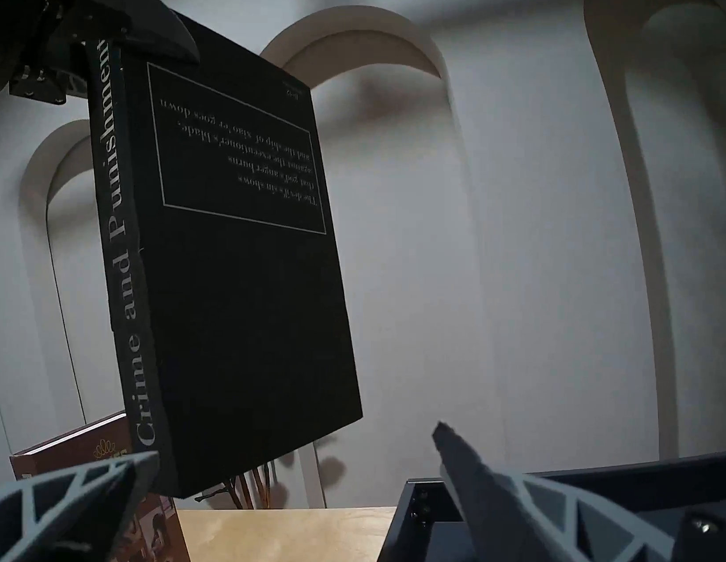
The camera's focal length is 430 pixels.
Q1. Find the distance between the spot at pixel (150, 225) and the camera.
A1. 20.1 cm

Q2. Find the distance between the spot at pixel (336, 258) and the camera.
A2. 33.9 cm

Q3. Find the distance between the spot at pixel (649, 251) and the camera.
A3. 158.5 cm

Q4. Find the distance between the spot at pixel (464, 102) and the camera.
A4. 152.3 cm

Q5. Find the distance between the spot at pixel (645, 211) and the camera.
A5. 159.0 cm

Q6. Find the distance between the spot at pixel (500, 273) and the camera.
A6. 149.7 cm

